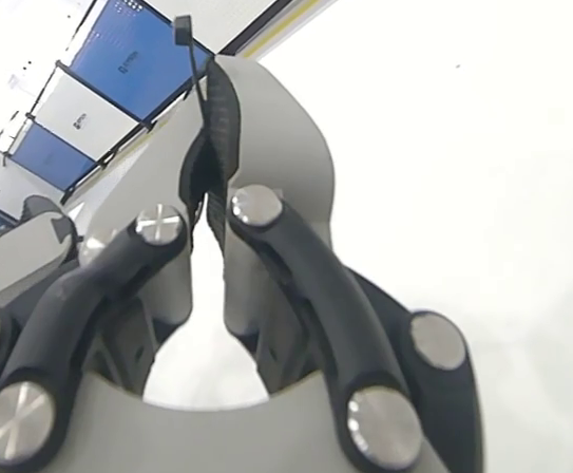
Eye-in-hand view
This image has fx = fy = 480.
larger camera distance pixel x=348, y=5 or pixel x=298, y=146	pixel x=348, y=5
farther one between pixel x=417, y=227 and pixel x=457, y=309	pixel x=417, y=227
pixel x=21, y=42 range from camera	446.4cm
